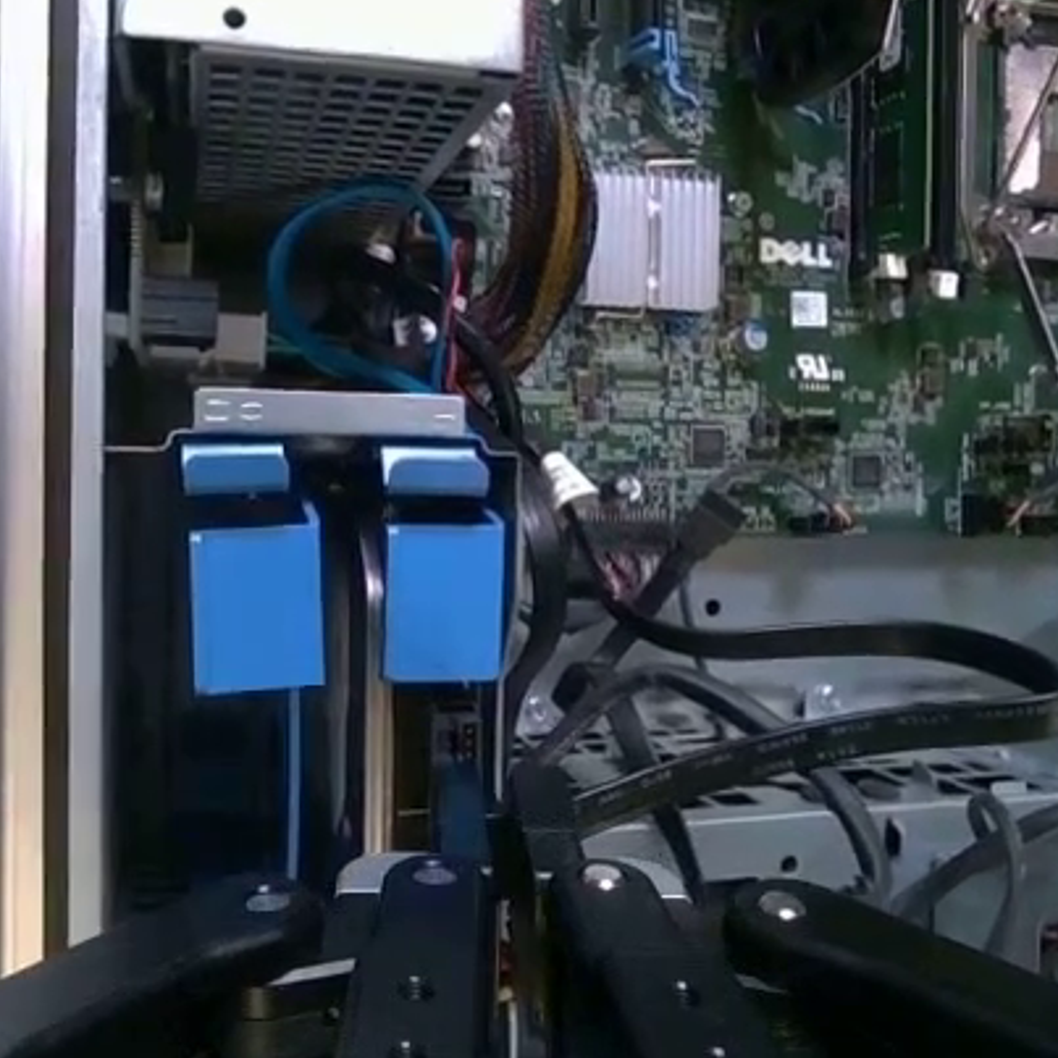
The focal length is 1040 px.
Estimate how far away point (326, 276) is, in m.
0.249
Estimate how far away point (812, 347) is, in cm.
33.5
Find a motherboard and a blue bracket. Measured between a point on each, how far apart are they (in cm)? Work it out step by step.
Motherboard: at (943, 311), depth: about 34.6 cm
Blue bracket: at (255, 547), depth: about 16.4 cm
Difference in the image plane: about 21.4 cm
Depth difference = 34.6 - 16.4 = 18.2 cm
Straight-line distance = sqrt(difference in the image plane^2 + depth difference^2) = sqrt(21.4^2 + 18.2^2) = 28.1 cm
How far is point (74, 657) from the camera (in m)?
0.147
